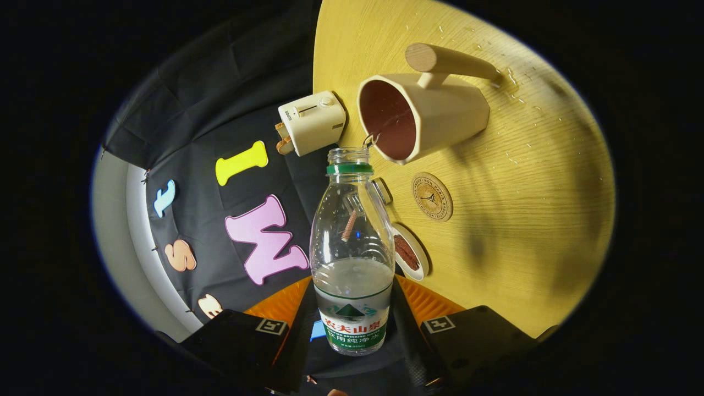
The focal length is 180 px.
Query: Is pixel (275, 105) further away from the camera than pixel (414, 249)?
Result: Yes
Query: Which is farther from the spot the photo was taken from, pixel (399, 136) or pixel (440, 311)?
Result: Pixel (399, 136) sits farther back.
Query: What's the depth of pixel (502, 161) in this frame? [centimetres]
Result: That's 13.2 centimetres.
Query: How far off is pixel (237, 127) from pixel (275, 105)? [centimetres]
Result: That's roughly 25.3 centimetres.
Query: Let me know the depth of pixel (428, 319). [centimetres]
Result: Somewhere near 7.3 centimetres.
